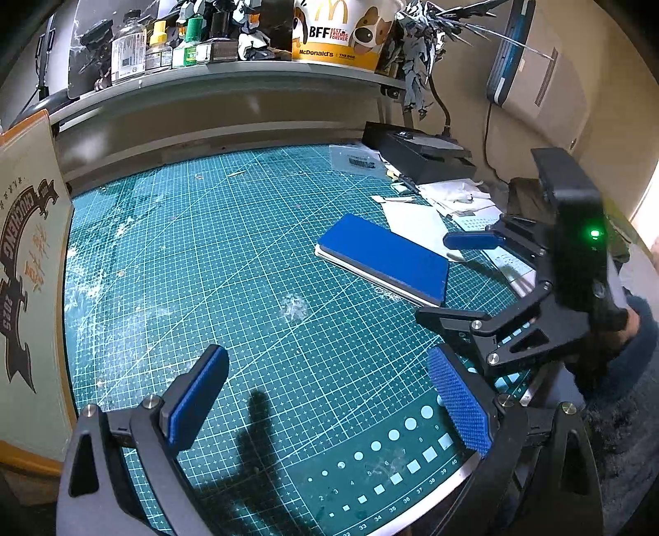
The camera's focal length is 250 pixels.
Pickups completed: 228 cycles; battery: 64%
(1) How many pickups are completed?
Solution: 228 cycles
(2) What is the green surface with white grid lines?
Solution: It is a cutting mat.
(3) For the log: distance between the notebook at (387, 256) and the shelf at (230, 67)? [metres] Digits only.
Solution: 0.300
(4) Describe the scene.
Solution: A cluttered workbench is covered with a worn green cutting mat marked with a white grid. Small bottles and a printed bucket sit on a shelf above it, while papers lie to the right. Black gripper arms with blue pads reach in from the bottom and right.
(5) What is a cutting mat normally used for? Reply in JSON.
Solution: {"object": "cutting mat", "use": "protecting a work surface while cutting"}
